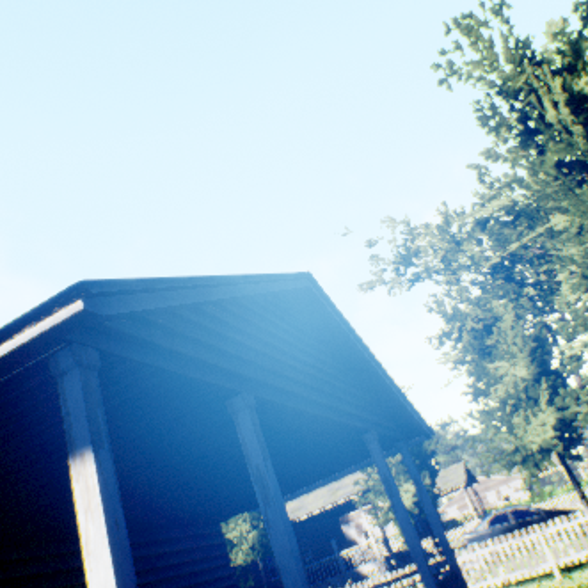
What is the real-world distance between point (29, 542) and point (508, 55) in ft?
30.7

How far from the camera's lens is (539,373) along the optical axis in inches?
745

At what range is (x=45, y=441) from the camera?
17.9 ft

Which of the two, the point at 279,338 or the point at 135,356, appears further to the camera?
the point at 279,338

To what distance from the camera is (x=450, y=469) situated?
200ft

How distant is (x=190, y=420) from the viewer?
21.0ft

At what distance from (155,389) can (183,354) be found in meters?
0.41

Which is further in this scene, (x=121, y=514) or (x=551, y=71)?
(x=551, y=71)

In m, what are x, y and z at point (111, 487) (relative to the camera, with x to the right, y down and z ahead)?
(-1.17, 1.24, 3.70)

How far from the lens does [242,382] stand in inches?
249

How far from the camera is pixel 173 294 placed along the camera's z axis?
4.59 m

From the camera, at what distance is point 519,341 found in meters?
18.7

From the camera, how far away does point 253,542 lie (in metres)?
21.4

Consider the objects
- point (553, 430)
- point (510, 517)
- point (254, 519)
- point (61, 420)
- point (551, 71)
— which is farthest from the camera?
point (510, 517)

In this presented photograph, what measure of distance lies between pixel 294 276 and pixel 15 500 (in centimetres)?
444

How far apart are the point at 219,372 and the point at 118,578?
268cm

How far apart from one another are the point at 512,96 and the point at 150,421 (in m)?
4.88

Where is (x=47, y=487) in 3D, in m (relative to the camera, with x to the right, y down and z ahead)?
(-2.89, 2.26, 6.76)

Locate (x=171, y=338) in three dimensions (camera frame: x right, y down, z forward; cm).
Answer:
(-115, 41, 535)

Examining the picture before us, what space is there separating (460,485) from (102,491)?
58353mm

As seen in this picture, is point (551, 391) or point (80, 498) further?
point (551, 391)

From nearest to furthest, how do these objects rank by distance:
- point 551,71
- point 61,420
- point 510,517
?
point 61,420 < point 551,71 < point 510,517

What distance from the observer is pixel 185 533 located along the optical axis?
12.7 m
